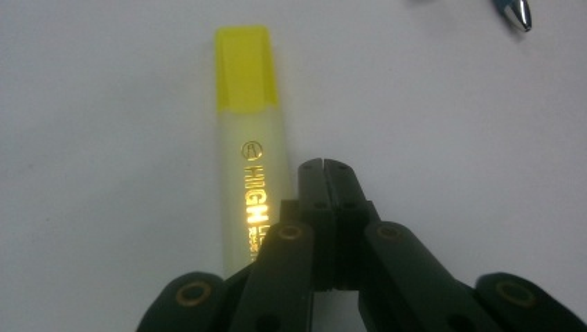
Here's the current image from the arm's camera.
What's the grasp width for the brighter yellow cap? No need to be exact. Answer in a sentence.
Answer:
The width of the brighter yellow cap is 0.02 m.
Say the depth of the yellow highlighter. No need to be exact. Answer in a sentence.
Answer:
The range from the camera to the yellow highlighter is 0.11 m.
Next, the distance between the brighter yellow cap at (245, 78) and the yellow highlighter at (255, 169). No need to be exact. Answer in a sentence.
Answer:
The estimated distance from the yellow highlighter at (255, 169) to the brighter yellow cap at (245, 78) is 0.04 m.
